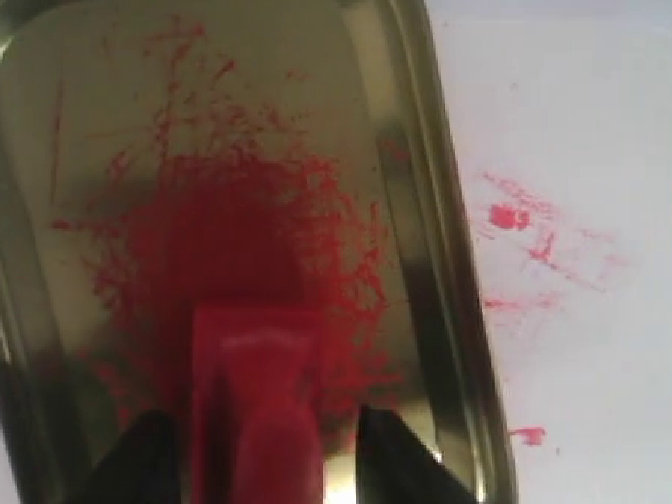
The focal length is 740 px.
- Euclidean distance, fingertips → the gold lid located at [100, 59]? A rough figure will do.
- Approximately 3 inches
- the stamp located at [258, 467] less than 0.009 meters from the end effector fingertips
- Nope
